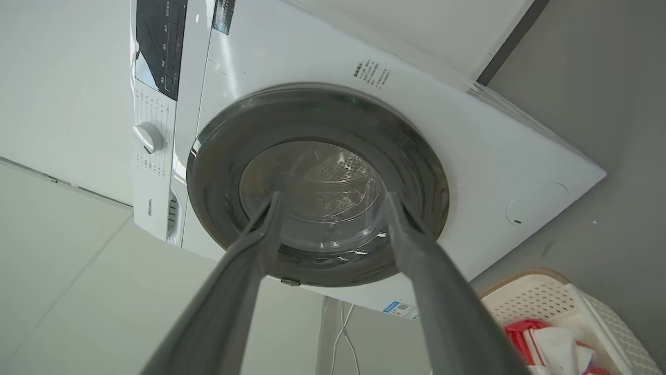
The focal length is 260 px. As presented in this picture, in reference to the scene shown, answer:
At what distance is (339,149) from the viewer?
0.497 m

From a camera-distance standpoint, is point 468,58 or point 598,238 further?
point 468,58

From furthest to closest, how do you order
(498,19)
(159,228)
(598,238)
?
1. (498,19)
2. (159,228)
3. (598,238)

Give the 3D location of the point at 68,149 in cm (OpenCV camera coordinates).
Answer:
(-113.8, -15.4, 107.9)

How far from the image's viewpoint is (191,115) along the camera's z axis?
1.423 feet

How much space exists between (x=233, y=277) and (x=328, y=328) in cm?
152.1

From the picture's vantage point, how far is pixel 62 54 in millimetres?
834

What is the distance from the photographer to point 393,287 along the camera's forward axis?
679 millimetres

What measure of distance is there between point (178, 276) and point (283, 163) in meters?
0.970

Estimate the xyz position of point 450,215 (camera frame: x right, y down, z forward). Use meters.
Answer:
(0.244, 0.062, 0.514)

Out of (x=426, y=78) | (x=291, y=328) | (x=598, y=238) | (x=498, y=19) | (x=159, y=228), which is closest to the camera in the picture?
(x=426, y=78)

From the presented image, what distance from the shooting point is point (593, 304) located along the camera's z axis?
0.313 meters

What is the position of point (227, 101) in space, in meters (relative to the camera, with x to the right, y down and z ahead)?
(-0.162, -0.132, 0.409)

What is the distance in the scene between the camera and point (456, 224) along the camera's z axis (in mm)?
528

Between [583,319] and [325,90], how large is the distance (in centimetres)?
56.3

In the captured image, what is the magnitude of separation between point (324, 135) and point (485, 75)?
2.616ft

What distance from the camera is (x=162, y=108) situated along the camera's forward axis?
438 mm

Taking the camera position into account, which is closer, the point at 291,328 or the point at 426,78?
the point at 426,78

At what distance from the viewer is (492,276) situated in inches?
24.28

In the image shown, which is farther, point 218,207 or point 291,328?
point 291,328

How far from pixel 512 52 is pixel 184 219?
1.104m

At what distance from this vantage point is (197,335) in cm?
5.8

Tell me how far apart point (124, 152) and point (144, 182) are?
72.0 centimetres
